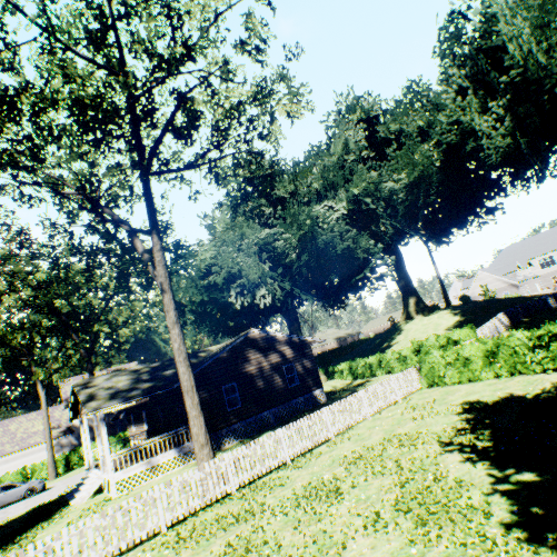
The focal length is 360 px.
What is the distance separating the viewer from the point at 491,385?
641 inches

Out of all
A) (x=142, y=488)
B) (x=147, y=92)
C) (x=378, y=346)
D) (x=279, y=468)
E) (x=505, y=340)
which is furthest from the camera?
(x=378, y=346)

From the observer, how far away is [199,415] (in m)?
15.0

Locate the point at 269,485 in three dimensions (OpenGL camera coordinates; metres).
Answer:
(-0.26, -7.17, -12.88)

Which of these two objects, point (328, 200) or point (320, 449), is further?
point (328, 200)

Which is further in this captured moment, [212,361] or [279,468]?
[212,361]

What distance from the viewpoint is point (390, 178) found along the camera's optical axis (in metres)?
40.6

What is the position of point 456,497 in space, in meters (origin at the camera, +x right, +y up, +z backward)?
(3.90, -4.75, -7.85)

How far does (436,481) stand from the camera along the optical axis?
8893 mm

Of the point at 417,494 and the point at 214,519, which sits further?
the point at 214,519

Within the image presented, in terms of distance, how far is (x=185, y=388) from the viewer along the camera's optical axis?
15.1m

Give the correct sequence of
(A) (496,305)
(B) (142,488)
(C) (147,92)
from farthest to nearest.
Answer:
(A) (496,305) → (B) (142,488) → (C) (147,92)

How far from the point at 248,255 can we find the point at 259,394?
13.3 m

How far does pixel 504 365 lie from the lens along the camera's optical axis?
16546 mm

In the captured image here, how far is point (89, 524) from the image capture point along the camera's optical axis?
36.2 ft

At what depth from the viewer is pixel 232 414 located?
941 inches

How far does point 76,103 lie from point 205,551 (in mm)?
15839

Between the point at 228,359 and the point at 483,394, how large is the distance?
15638 millimetres

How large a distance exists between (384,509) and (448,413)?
7.35 m

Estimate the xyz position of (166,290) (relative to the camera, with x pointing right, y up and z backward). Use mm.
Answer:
(-4814, -480, -15734)

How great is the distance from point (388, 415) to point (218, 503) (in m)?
8.60

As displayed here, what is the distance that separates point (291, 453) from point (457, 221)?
33282mm

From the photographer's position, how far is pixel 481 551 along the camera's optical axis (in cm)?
601
